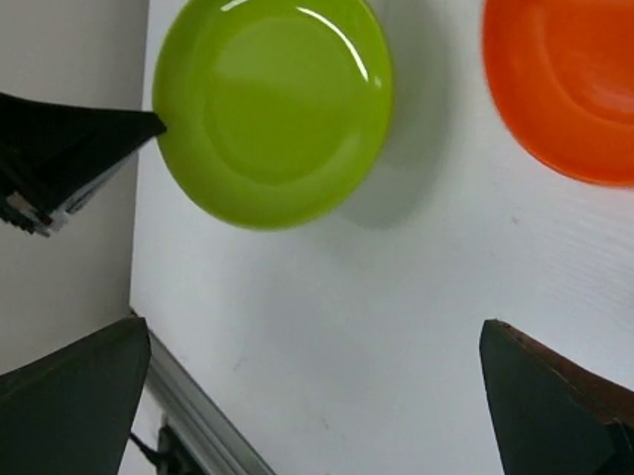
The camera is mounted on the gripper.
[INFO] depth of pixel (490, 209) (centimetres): 30.6
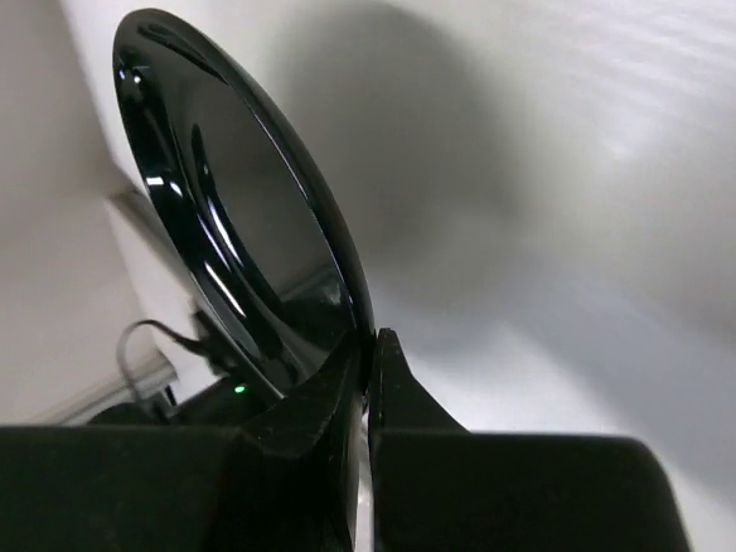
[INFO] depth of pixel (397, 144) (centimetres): 17.5
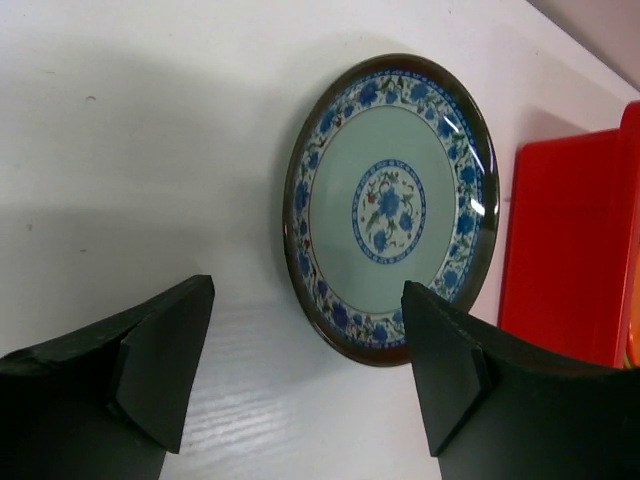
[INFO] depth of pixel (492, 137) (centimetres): 25.0
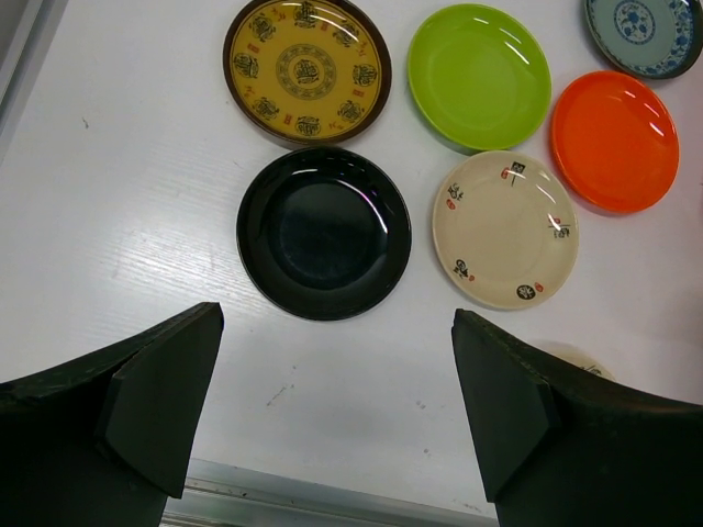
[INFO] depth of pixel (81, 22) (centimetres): 36.2
